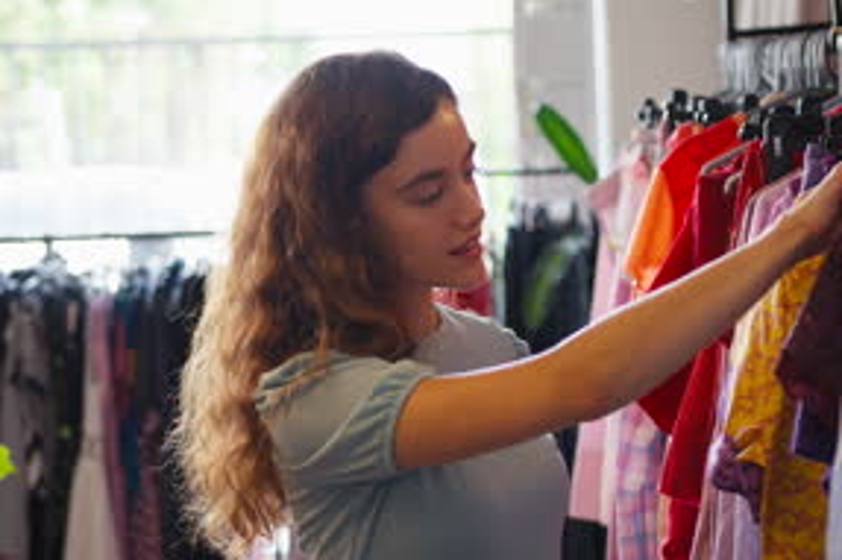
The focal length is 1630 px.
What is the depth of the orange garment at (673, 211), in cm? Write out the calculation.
Endpoints: (742, 114), (633, 291)
True span: about 28.1 cm
Span in the image = sqrt((742 - 633)^2 + (291 - 114)^2) = 208 px
Depth = focal length * true span / span in the image = 1630 * 28.1 / 208 = 220.2 cm
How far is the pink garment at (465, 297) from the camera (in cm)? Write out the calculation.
Endpoints: (434, 299), (493, 291)
True span: about 12.7 cm
Span in the image = sqrt((493 - 434)^2 + (299 - 291)^2) = 60 px
Depth = focal length * true span / span in the image = 1630 * 12.7 / 60 = 345.0 cm
